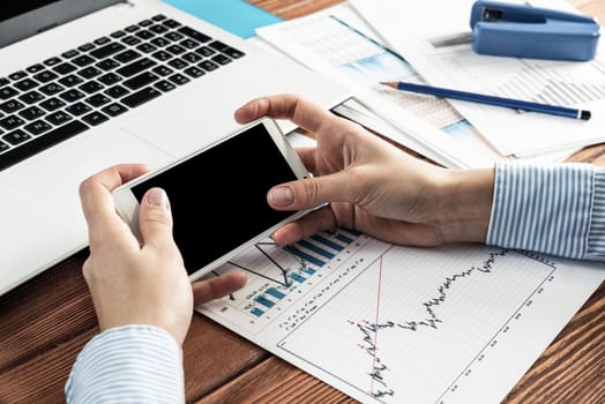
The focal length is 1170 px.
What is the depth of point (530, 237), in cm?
85.6
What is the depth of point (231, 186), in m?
0.829
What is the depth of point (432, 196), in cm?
86.4
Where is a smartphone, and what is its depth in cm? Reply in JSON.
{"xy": [219, 194], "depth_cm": 82.3}
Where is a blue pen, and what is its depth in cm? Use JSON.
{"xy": [492, 101], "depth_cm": 100.5}
